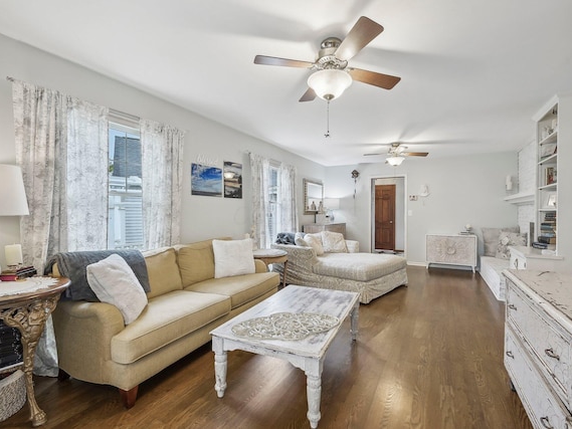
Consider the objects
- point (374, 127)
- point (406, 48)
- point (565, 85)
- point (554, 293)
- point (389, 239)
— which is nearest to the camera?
point (554, 293)

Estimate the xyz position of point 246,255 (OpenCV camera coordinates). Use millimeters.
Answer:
(-470, 500, 3404)

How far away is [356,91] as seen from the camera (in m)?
2.78

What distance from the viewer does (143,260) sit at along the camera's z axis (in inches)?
98.2

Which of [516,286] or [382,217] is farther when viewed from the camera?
[382,217]

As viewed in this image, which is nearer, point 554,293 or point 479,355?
point 554,293

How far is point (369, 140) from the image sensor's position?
459 centimetres

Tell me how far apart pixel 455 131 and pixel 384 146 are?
117 centimetres

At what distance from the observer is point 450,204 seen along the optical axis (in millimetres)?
5973

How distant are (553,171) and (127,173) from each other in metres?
4.86

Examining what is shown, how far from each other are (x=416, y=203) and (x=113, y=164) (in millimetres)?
5902

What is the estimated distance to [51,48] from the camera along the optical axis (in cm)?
220

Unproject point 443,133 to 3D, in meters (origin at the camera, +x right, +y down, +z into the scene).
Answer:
(2.41, -1.24, 4.15)

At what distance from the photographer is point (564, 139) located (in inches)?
106

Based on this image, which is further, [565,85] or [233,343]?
[565,85]

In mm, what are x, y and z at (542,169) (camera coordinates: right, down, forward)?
(3185, -562, 3327)

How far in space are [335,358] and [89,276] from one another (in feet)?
6.43

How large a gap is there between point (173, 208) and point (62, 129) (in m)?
1.19

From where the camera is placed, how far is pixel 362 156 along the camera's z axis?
5942mm

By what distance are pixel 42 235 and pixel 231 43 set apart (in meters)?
1.99

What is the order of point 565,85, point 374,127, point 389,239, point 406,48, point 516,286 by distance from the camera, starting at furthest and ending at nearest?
point 389,239 → point 374,127 → point 565,85 → point 406,48 → point 516,286

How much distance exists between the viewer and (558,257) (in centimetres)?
272

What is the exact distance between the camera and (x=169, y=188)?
3.14m
